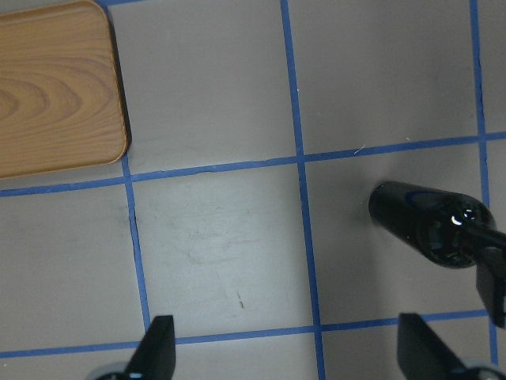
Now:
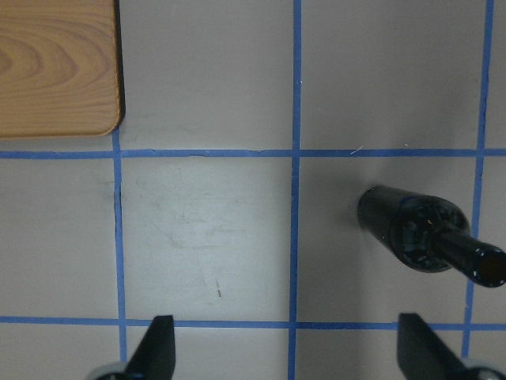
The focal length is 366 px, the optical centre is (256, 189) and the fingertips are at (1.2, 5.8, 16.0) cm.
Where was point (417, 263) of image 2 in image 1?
[444, 259]
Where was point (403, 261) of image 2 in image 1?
[429, 258]
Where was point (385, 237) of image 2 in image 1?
[410, 236]
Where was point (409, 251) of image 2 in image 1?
[436, 249]
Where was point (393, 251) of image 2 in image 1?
[418, 249]
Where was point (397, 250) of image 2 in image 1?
[424, 249]
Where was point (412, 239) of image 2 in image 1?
[438, 237]
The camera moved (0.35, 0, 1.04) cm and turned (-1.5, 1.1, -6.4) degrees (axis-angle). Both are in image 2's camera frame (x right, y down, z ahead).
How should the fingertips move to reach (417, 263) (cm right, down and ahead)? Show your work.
Same point in image 1: (444, 259)
Lens distortion: small
With the camera's turn undone = (444, 259) rotated by (1.5, -1.1, 6.4) degrees = (426, 268)
Disparity in x = 426 − 417 = 9 px, too small to triangulate
Estimated depth ≈ 33.0 cm
Right of the camera = (x − centre x) × depth ÷ focal length = (417 − 256) × 33.0 ÷ 366 = 14.5 cm
Down from the camera = (y − centre y) × depth ÷ focal length = (263 − 189) × 33.0 ÷ 366 = 6.7 cm
From the fingertips = (right, down, depth) − fingertips = (14.5, 6.7, 33.0) − (1.2, 5.8, 16.0) = (13.3, 0.9, 17.0) cm
Would closing now pinch that exact spot? no
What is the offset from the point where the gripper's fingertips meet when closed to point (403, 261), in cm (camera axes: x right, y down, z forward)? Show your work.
Same point in image 1: (429, 258)
Lens distortion: small
With the camera's turn undone = (429, 258) rotated by (1.5, -1.1, 6.4) degrees = (412, 266)
Disparity in x = 412 − 403 = 9 px, too small to triangulate
Estimated depth ≈ 34.1 cm
Right of the camera = (x − centre x) × depth ÷ focal length = (403 − 256) × 34.1 ÷ 366 = 13.7 cm
Down from the camera = (y − centre y) × depth ÷ focal length = (261 − 189) × 34.1 ÷ 366 = 6.7 cm
From the fingertips = (right, down, depth) − fingertips = (13.7, 6.7, 34.1) − (1.2, 5.8, 16.0) = (12.5, 0.9, 18.1) cm
Would closing now pinch that exact spot? no
